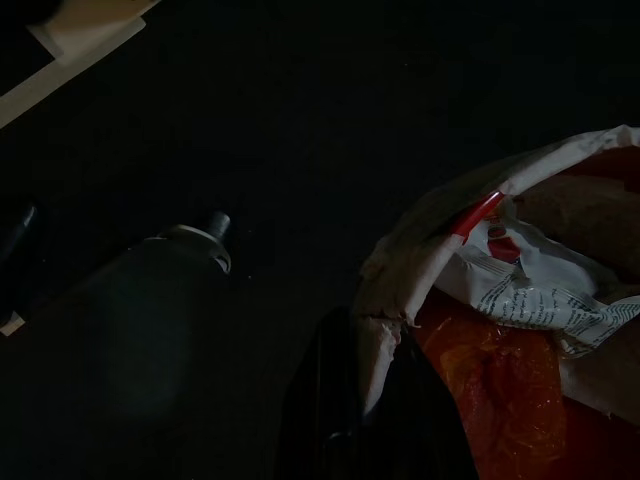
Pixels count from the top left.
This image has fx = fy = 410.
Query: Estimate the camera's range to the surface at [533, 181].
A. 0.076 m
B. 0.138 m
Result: A.
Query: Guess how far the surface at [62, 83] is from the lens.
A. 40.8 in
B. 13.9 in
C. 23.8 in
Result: C.
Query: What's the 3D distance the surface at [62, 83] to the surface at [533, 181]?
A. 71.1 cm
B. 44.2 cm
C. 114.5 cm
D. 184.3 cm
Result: A.
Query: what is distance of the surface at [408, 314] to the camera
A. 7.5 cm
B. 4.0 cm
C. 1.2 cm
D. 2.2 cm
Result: A.
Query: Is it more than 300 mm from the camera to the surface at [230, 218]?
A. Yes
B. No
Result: A.
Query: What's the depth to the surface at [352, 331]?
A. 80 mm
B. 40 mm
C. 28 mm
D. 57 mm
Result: A.
